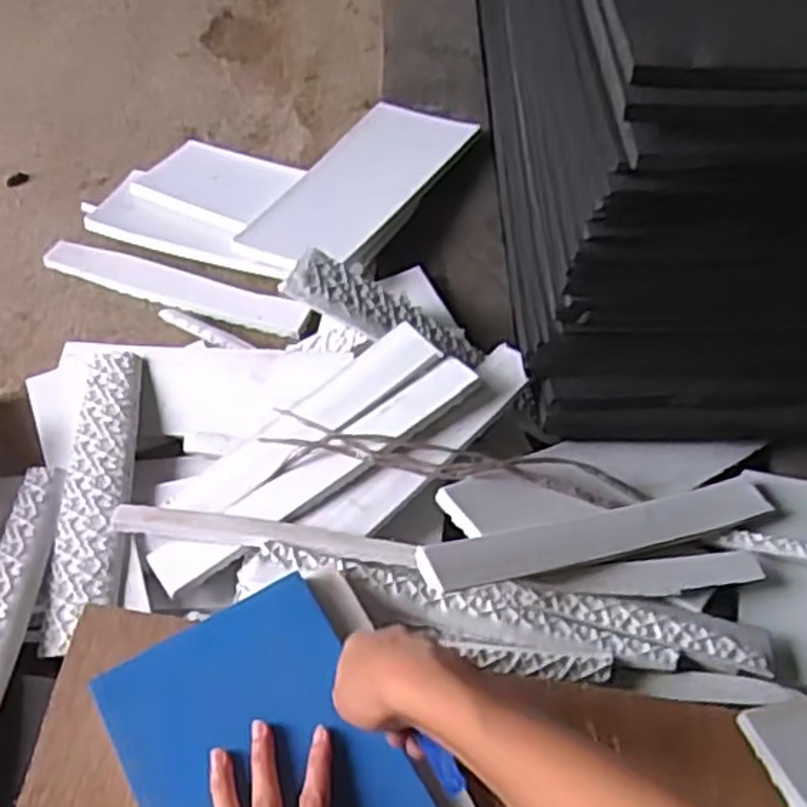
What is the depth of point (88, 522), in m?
0.661
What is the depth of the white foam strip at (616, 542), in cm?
59.8
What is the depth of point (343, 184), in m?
0.852
